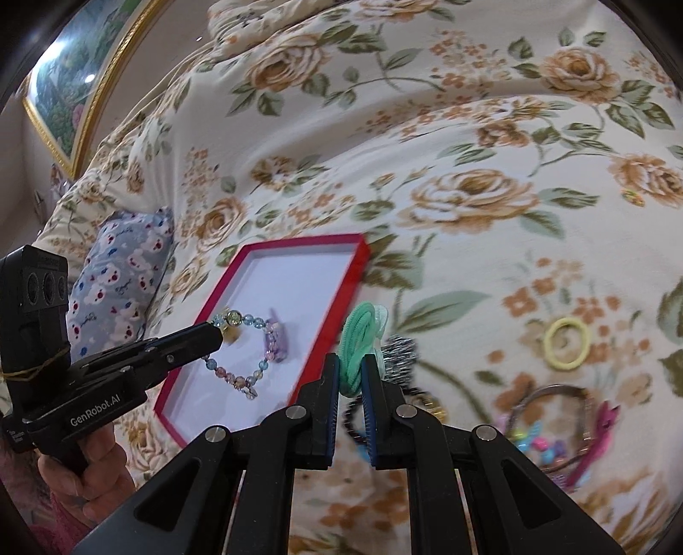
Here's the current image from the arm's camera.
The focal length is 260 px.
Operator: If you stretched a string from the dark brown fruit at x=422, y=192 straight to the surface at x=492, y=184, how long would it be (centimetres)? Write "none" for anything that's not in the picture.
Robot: none
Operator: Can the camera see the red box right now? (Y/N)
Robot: Y.
